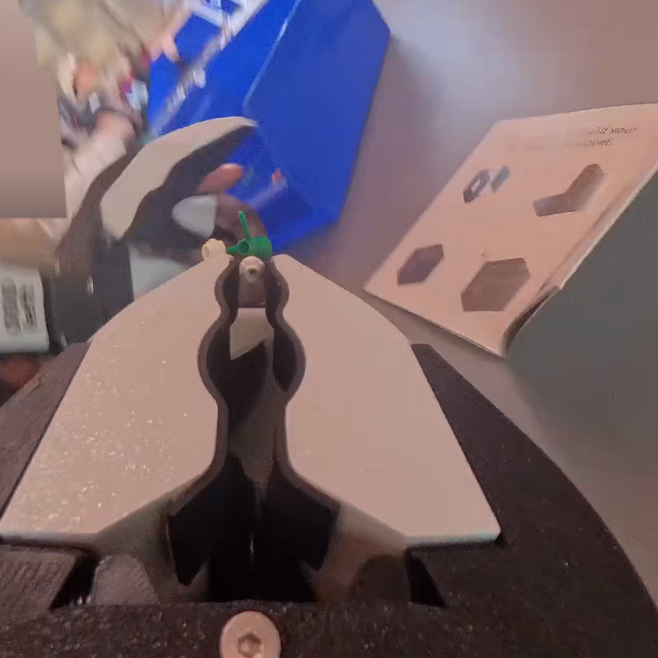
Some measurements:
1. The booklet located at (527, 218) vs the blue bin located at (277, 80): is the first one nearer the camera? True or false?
True
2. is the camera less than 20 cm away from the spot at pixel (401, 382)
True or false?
True
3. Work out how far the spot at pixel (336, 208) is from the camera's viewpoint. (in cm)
35.1 cm
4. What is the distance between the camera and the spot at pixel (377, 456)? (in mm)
78 mm
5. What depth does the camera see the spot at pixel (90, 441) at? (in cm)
7.3 cm
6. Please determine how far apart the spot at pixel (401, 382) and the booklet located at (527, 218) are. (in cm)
16.7 cm
